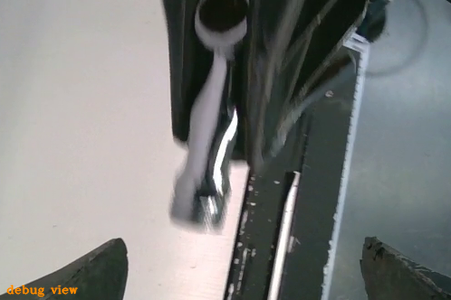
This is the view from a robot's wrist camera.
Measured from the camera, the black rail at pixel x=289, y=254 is 17.5 inches away.
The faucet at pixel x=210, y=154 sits 1.6 inches from the gripper's fingertips.
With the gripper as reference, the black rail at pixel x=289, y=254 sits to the right.
